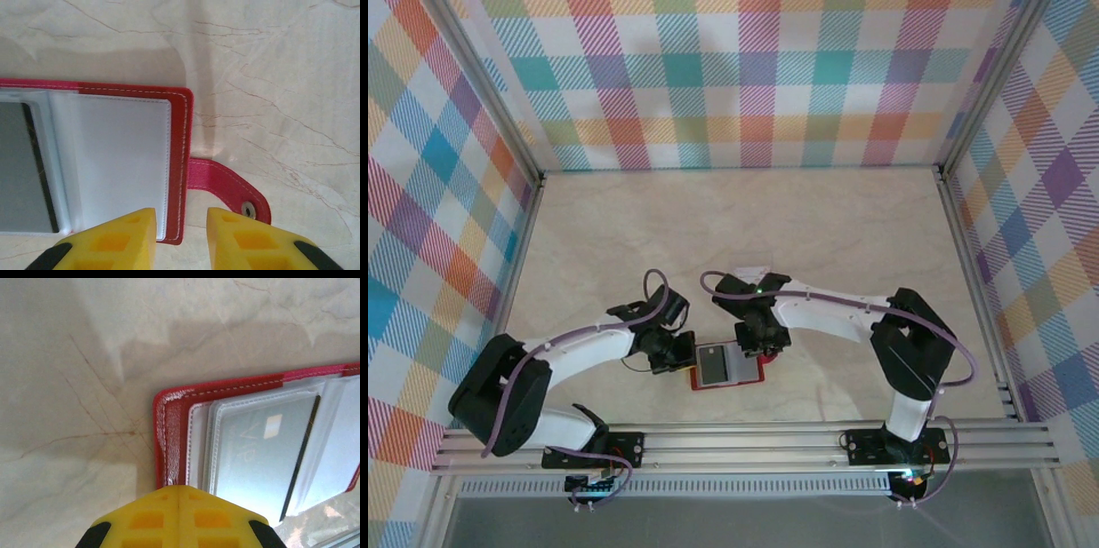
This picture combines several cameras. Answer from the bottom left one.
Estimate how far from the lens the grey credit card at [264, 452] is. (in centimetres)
10.5 centimetres
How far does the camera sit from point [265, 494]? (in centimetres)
11.9 centimetres
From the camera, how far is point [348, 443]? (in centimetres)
13.9 centimetres
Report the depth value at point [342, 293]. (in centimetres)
9.4 centimetres
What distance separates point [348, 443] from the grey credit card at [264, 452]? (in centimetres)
7.5 centimetres
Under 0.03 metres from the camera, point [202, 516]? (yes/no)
no
